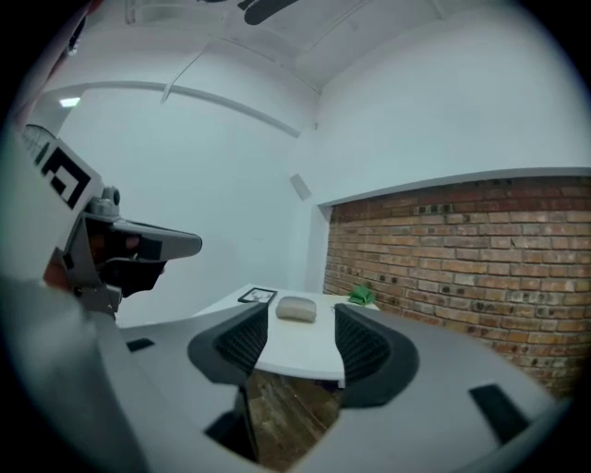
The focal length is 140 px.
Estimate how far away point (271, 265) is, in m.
1.082
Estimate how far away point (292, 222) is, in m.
1.205
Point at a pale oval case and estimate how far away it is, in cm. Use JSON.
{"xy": [297, 309], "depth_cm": 50.9}
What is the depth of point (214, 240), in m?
0.854
